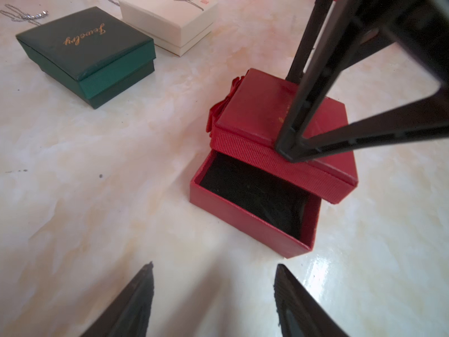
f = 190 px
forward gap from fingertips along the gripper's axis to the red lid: 1.8 in
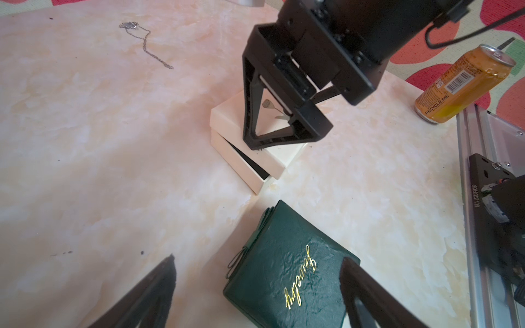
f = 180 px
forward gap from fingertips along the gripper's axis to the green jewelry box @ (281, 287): 0.8 in
